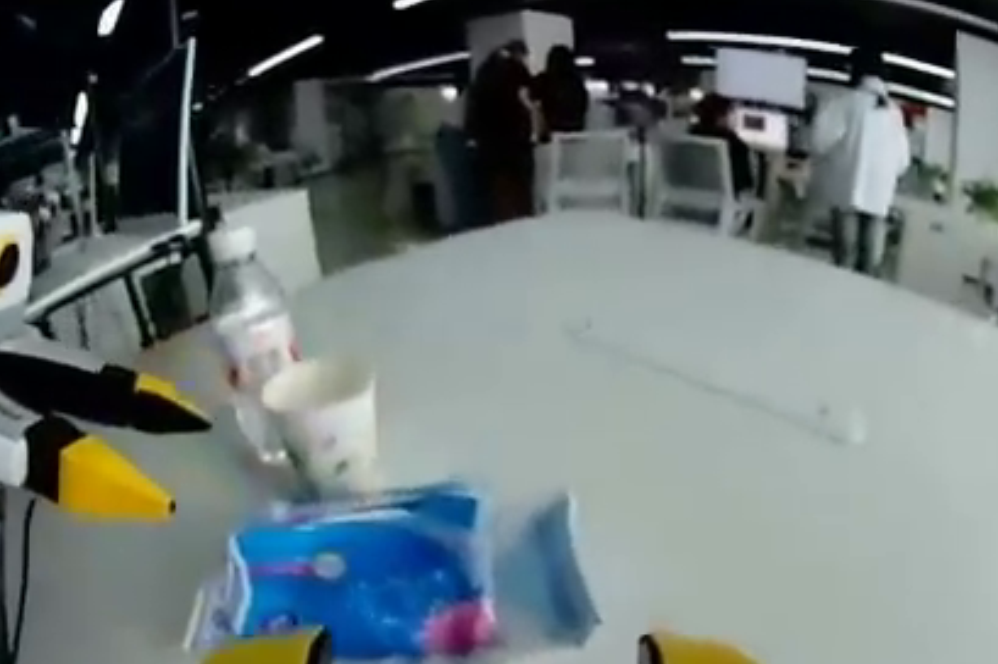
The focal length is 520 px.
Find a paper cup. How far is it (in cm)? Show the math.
Pixel: (328, 447)
Edge pixels: (274, 425), (374, 425)
Apparent size = 374 - 274 = 100 px
Physical size ~ 6.1 cm
Distance = focal length * physical size / apparent size = 520 * 6.1 / 100 = 31.7 cm
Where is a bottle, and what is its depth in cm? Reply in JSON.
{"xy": [250, 316], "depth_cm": 31.8}
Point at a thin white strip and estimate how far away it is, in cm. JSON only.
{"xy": [315, 40], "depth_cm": 388.4}
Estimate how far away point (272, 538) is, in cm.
24.2
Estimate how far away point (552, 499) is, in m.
0.33
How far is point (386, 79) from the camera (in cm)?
420.7
